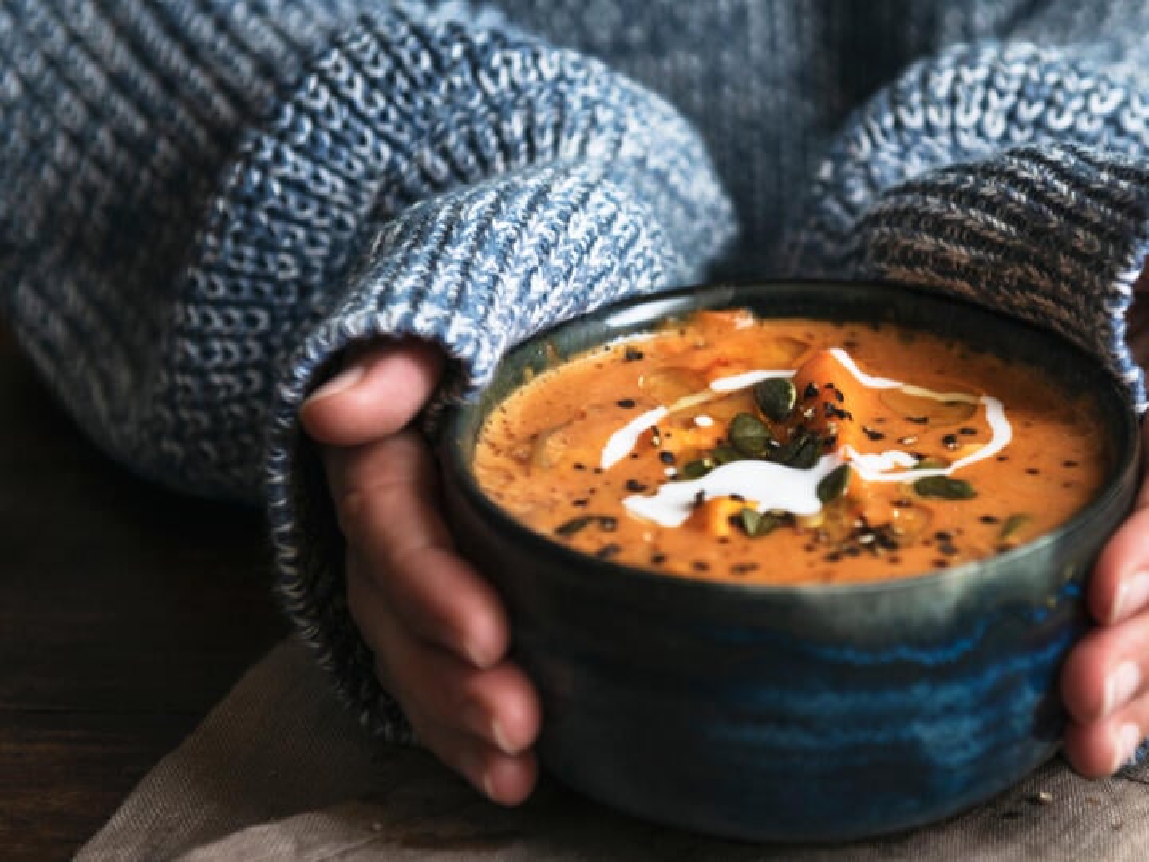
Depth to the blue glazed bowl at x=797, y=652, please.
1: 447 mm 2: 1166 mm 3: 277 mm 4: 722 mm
1
